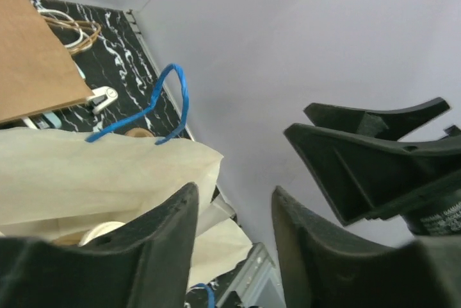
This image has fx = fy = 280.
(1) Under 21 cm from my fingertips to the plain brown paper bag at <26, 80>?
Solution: no
